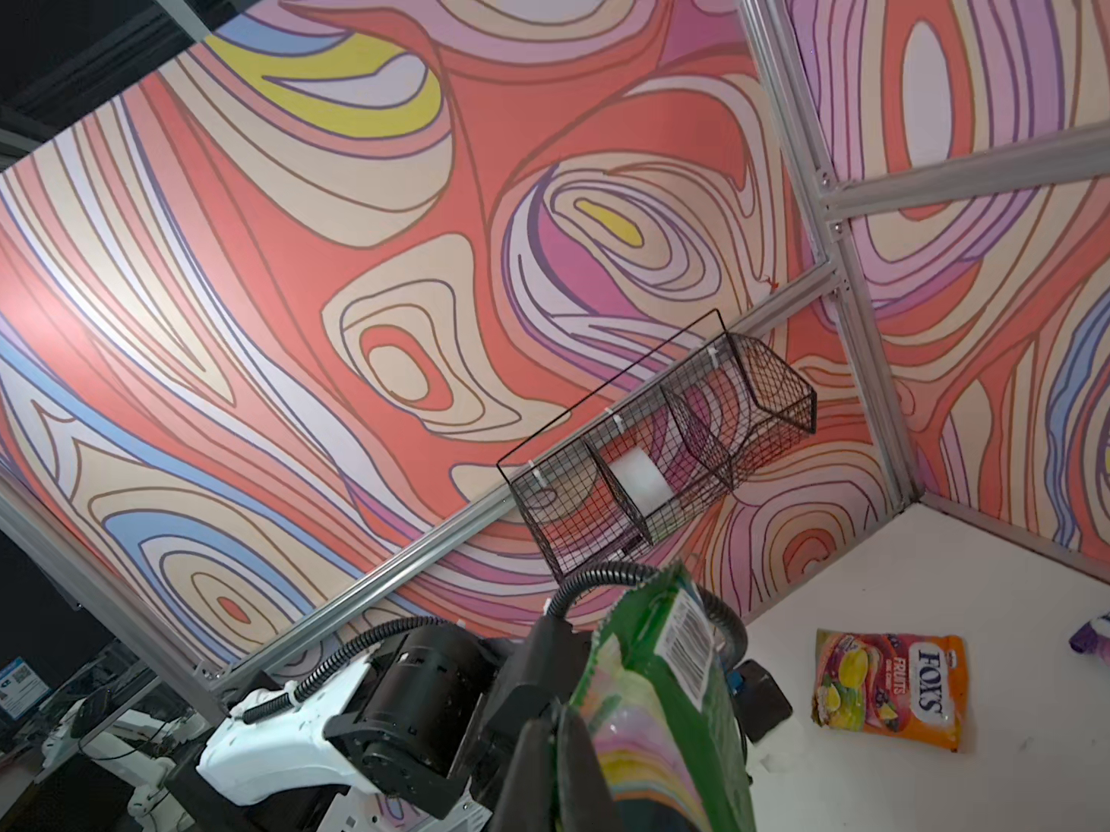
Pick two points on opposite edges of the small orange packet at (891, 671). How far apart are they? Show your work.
Real size ≈ 11.6 cm
Opposite edges: (887, 736), (894, 634)
Size in pixels = √((894 - 887)² + (736 - 634)²) = 102 px
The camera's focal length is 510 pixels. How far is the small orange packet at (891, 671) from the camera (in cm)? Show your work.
Distance from the camera = focal length · real size / size in pixels = 510 · 11.6 / 102 = 58.0 cm
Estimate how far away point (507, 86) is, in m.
0.593
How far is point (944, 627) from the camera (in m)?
0.630
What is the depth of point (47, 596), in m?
0.699
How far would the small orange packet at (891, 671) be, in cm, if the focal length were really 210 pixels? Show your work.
Distance from the camera = focal length · real size / size in pixels = 210 · 11.6 / 102 = 23.9 cm
